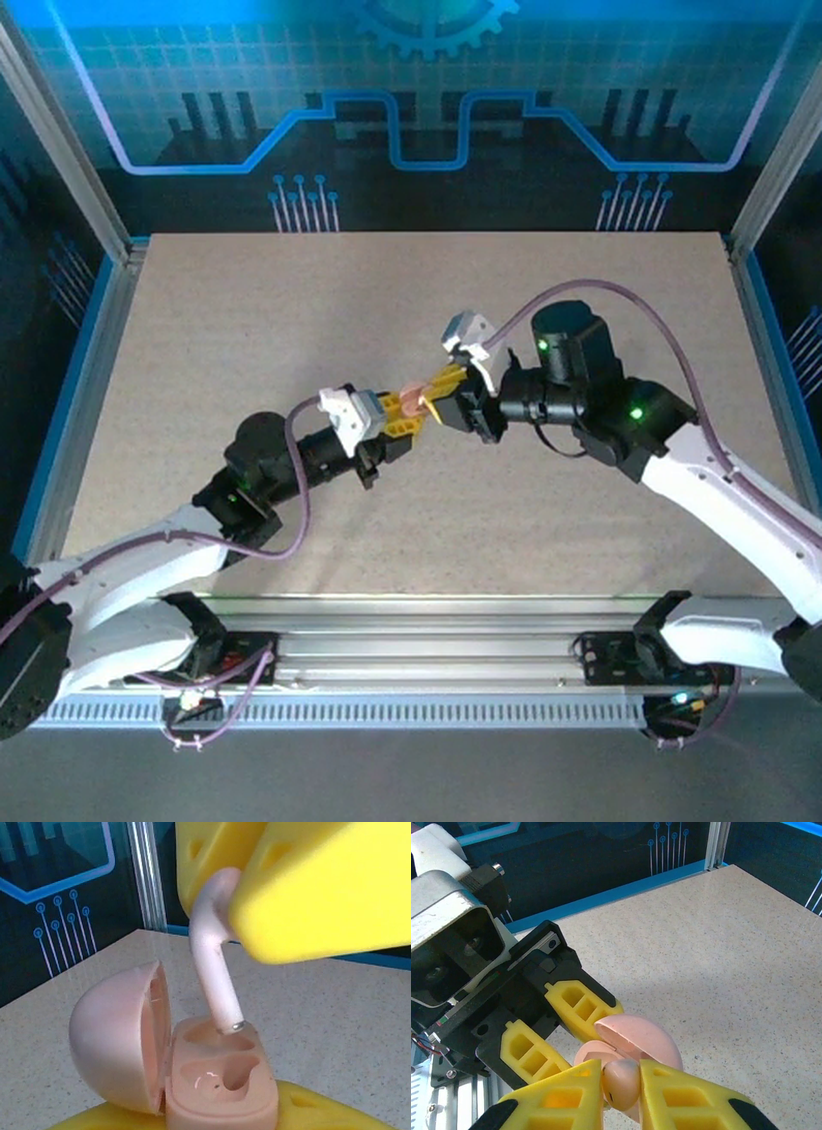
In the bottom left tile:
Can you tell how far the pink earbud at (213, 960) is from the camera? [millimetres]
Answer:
About 75 mm.
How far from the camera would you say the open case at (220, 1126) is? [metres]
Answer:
Estimated at 0.063 m.
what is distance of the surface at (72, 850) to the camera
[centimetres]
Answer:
Maybe 71.7 cm.
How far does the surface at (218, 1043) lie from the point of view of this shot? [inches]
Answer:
It's roughly 3.2 in from the lens.
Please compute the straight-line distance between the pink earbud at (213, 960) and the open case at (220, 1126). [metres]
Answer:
~0.029 m
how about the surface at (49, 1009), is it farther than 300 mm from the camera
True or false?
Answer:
true
